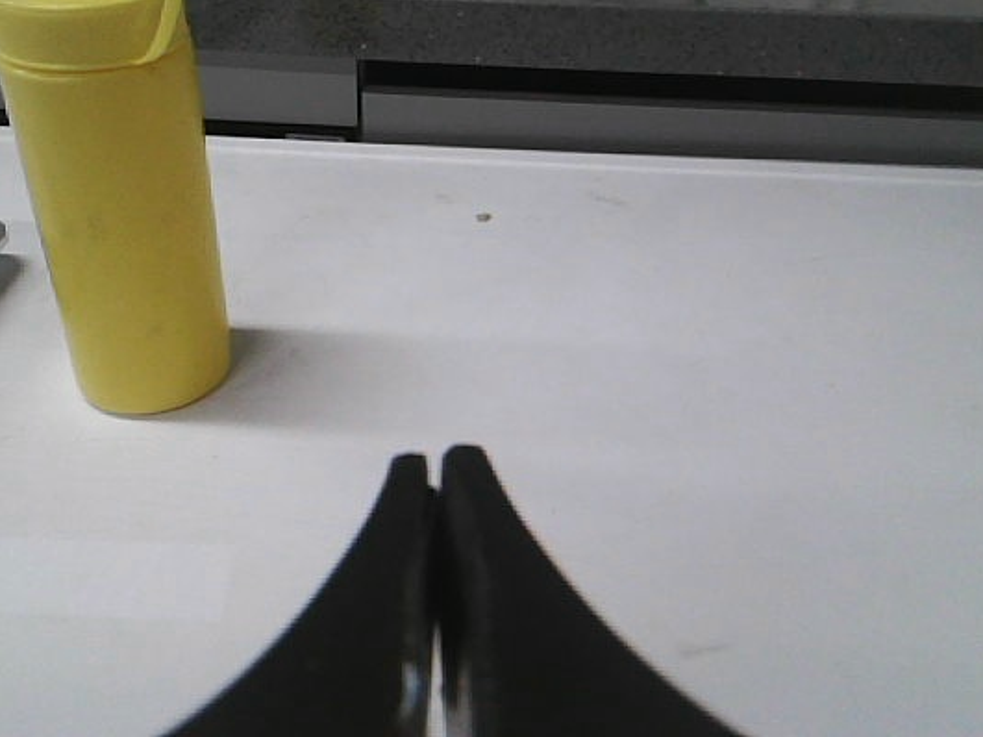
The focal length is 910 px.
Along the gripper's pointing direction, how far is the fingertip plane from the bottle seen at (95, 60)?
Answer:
19 centimeters
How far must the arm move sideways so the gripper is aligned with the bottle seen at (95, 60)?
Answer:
11 centimeters left
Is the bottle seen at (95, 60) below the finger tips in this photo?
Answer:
no
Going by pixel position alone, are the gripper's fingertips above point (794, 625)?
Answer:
yes
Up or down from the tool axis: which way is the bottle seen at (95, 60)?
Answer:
up
